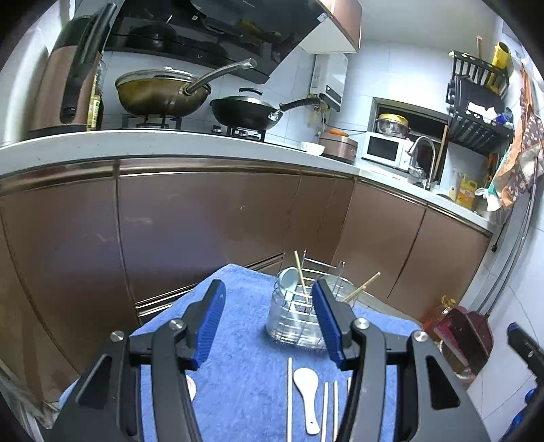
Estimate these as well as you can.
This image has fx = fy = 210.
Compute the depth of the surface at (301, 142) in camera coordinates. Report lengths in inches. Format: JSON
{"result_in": 55.4}
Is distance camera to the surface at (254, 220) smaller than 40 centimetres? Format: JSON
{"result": false}
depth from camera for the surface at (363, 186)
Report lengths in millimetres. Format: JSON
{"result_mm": 1115}
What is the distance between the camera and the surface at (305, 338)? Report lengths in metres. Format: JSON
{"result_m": 0.346}
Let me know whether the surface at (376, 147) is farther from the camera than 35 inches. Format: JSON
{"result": true}
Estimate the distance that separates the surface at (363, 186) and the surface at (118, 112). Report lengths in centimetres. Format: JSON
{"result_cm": 129.4}
